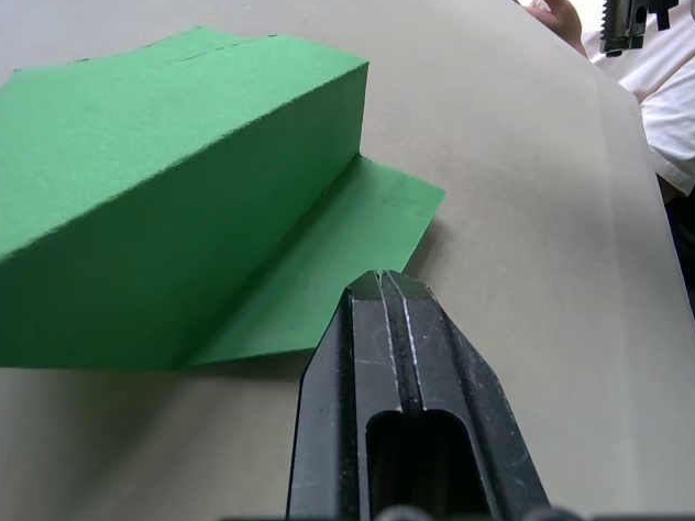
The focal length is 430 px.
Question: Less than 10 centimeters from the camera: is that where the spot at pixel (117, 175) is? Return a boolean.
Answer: true

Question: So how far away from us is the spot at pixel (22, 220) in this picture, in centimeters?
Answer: approximately 6.5 centimeters

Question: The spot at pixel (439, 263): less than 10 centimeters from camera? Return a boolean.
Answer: false

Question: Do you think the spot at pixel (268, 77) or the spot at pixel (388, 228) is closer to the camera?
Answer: the spot at pixel (268, 77)

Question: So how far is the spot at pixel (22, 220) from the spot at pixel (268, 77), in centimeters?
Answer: approximately 7.3 centimeters

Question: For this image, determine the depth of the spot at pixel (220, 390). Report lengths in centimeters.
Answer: approximately 9.7 centimeters

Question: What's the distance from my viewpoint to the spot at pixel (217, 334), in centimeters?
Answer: approximately 10.3 centimeters

